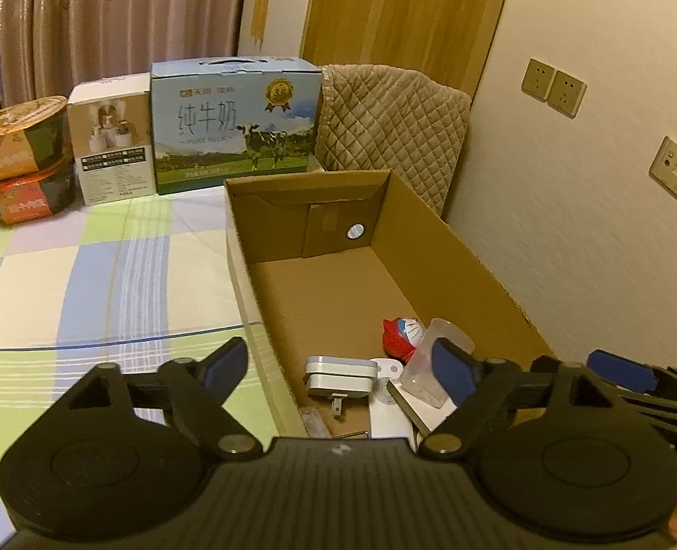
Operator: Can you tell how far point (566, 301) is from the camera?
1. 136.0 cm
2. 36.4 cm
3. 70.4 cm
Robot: 3. 70.4 cm
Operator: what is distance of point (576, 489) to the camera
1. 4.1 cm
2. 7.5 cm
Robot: 1. 4.1 cm
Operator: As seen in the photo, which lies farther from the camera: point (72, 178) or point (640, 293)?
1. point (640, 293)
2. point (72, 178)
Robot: 1. point (640, 293)
